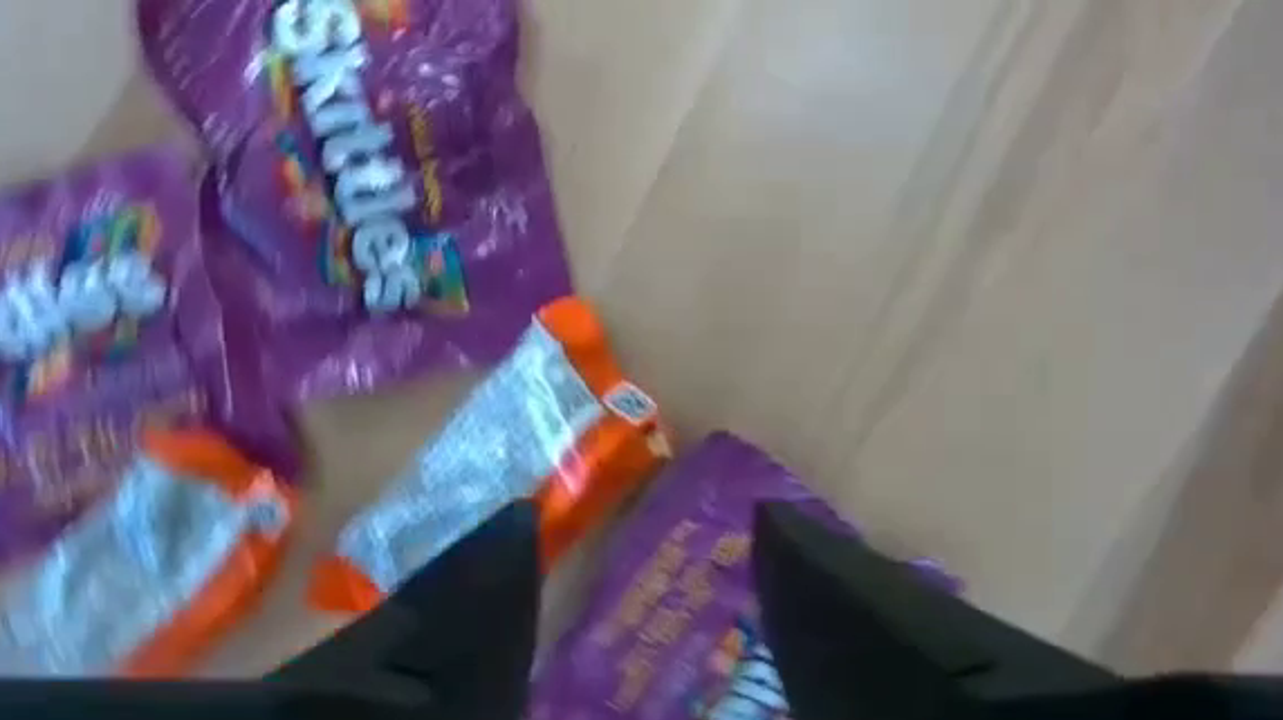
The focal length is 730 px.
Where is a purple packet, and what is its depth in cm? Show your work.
Position in the image: (353, 104)
Edge pixels: (221, 202), (540, 137)
Span in pixels = sqrt((540 - 221)^2 + (202 - 137)^2) = 326 px
True span: about 6.3 cm
Depth = focal length * true span / span in pixels = 730 * 6.3 / 326 = 14.1 cm
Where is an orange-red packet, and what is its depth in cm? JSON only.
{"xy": [552, 436], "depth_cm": 14.3}
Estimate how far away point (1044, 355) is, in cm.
16.2
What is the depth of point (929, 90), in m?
0.151
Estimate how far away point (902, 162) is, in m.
0.153
